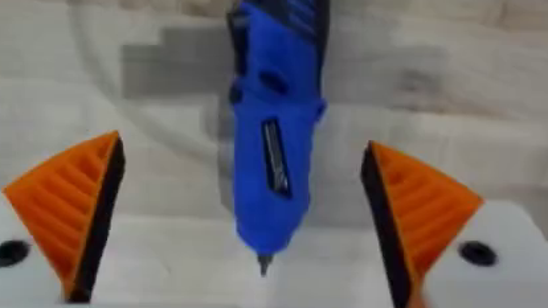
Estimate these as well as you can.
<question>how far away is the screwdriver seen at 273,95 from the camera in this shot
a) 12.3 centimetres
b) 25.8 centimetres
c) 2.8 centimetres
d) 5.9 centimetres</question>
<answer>b</answer>
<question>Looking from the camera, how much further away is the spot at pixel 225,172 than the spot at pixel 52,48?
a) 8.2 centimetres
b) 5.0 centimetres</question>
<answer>b</answer>
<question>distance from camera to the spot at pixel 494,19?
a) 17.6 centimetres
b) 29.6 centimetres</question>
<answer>b</answer>
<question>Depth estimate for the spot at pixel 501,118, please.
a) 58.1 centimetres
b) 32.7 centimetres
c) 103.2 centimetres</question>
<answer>b</answer>
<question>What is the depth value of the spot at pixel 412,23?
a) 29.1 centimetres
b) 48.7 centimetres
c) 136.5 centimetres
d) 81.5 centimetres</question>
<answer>a</answer>
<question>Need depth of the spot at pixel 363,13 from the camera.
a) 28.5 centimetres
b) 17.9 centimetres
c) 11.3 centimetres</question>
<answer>a</answer>
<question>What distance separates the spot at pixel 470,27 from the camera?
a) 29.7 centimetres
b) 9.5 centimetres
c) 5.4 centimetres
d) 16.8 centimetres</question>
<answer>a</answer>
